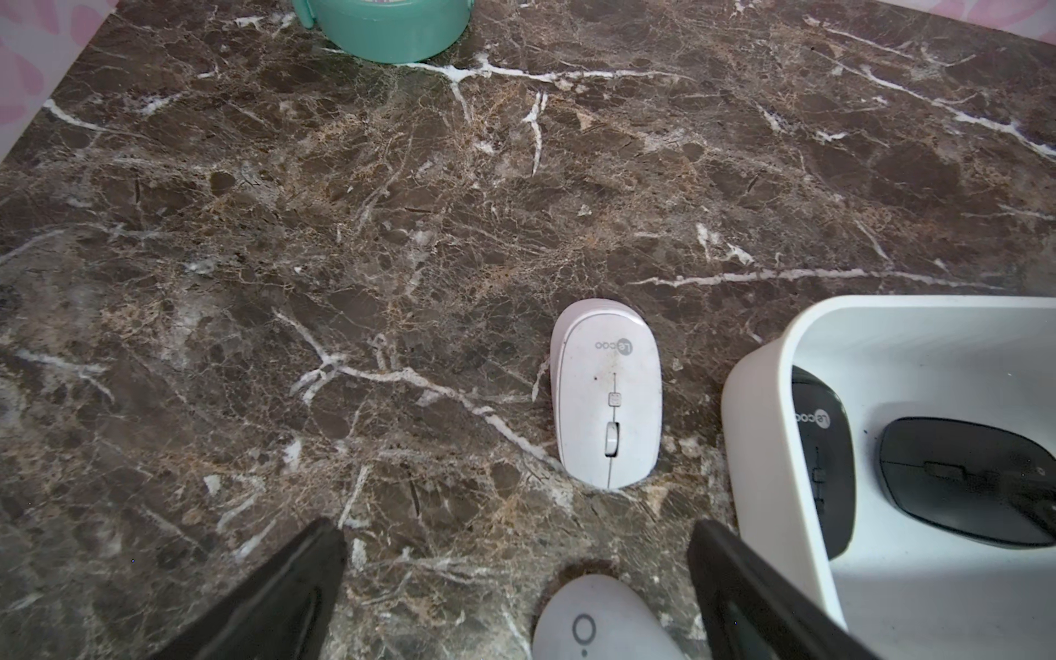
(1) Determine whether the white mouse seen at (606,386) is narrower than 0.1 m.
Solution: Yes
